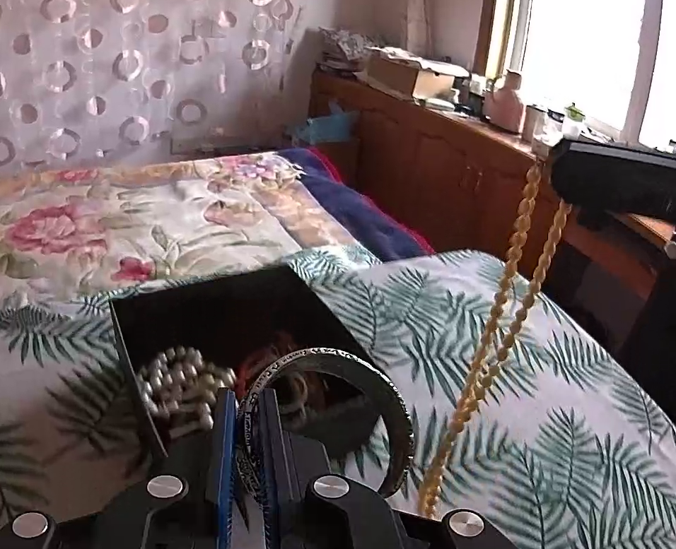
which is nearer, the surface at (370, 6) or the black box @ (177, 322)
Answer: The black box @ (177, 322) is closer to the camera.
Next: the surface at (160, 412) or the surface at (443, 27), which is closer to the camera?
Answer: The surface at (160, 412) is in front.
What is the true 3D distance from the surface at (322, 209) to the black box @ (177, 322)?
Answer: The distance is about 3.2 feet.
what is distance of the surface at (88, 66) to the camera
Answer: About 4.9 feet from the camera.
Give the depth of the surface at (322, 209) relative to the camera.
Answer: Maybe 4.0 feet.
Is the surface at (30, 165) at less than 2.9 feet from the camera? Answer yes or no.
Answer: no
please estimate depth for the surface at (160, 276)
Answer: It's roughly 2.7 feet from the lens.
